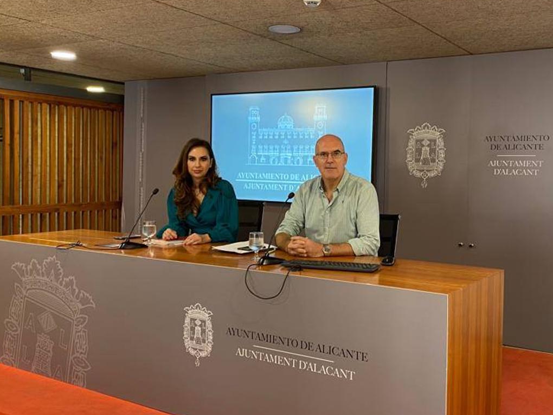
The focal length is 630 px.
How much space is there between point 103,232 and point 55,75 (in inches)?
123

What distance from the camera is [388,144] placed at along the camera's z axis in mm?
5516

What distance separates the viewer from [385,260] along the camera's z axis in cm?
295

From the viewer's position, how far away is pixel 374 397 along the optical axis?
246 cm

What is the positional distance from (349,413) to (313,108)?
3.73 m

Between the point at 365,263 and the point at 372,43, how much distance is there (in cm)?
242

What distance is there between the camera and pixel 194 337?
116 inches

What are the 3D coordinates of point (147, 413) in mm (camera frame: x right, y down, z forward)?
(-642, 1023, 3095)

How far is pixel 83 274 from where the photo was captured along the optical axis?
3.38 m

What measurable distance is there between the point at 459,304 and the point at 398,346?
0.93ft

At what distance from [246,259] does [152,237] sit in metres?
0.71

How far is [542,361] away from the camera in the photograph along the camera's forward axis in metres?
4.34

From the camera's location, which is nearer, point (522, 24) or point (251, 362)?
point (251, 362)

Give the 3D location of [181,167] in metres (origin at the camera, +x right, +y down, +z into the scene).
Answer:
(-0.61, -0.25, 4.01)

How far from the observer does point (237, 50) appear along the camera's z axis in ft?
16.6

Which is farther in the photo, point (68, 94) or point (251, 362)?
point (68, 94)

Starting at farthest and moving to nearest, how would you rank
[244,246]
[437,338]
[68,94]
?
[68,94] → [244,246] → [437,338]

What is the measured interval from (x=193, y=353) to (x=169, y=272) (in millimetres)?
402

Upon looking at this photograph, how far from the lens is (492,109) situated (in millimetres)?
5081

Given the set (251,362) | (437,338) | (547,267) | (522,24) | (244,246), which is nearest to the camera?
(437,338)

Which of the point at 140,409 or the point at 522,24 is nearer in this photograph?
the point at 140,409

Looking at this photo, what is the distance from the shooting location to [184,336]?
2.99m

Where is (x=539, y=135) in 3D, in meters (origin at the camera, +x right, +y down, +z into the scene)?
(2.04, -0.56, 4.90)
